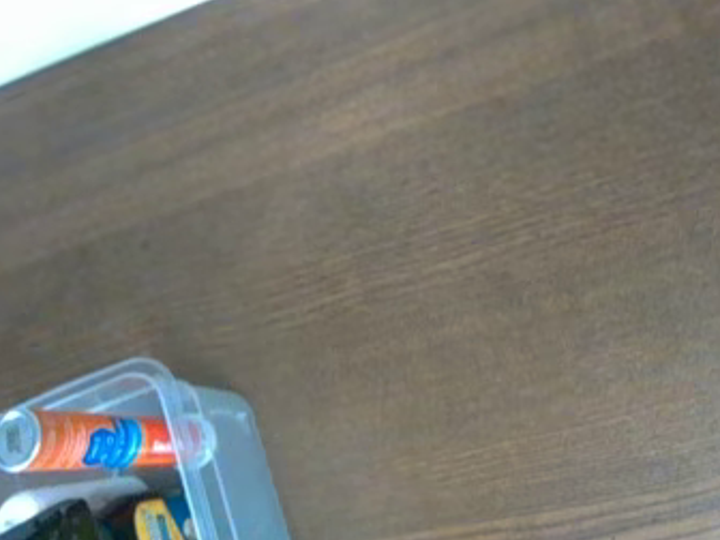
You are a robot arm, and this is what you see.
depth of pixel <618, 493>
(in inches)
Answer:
Around 14.0 in.
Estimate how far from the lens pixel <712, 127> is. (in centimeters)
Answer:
It's 37.7 cm away.
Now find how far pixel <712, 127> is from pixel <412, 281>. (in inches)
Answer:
Approximately 7.7 in.
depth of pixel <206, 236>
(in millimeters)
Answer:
475 mm from the camera.
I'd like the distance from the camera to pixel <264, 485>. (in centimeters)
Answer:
About 40.9 cm.
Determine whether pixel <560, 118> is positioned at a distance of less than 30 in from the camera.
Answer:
yes
